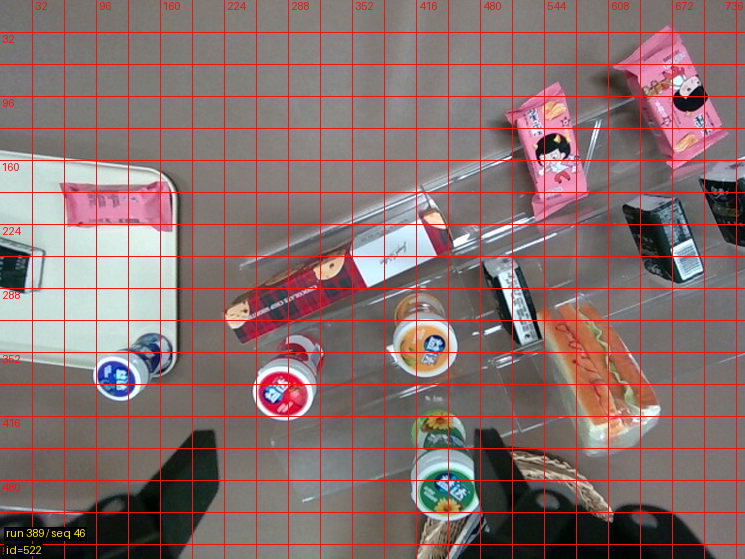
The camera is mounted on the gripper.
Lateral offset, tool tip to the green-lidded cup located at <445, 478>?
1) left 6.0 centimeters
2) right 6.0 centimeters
2
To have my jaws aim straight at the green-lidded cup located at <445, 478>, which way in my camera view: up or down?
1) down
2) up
1
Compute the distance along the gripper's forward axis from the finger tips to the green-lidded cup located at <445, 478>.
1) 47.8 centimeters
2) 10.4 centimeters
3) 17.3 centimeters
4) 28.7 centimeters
3
